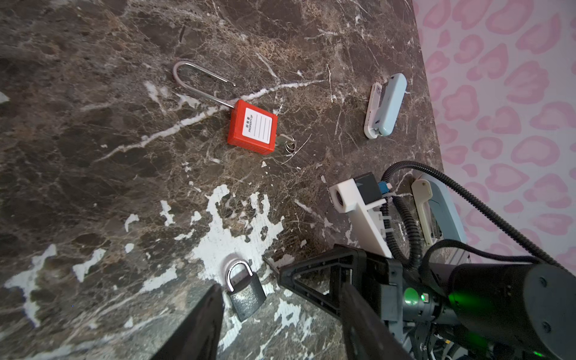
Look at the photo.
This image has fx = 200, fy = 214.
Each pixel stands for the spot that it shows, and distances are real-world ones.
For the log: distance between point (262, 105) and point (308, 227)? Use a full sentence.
Point (308, 227) lies at a distance from point (262, 105) of about 151mm.

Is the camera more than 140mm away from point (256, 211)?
yes

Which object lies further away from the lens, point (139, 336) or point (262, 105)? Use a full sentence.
Ranking point (139, 336) and point (262, 105) by depth, the farther comes out as point (262, 105).

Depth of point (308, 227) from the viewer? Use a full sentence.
The range from the camera to point (308, 227) is 258mm.

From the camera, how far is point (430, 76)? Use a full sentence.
From the lens, point (430, 76) is about 592mm away.

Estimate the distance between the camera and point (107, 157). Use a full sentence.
Point (107, 157) is at a depth of 151mm.

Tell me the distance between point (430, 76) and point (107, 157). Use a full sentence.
Between point (430, 76) and point (107, 157), the distance is 772mm.

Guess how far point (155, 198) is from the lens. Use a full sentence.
Relative to the camera, point (155, 198) sits at a depth of 166mm.

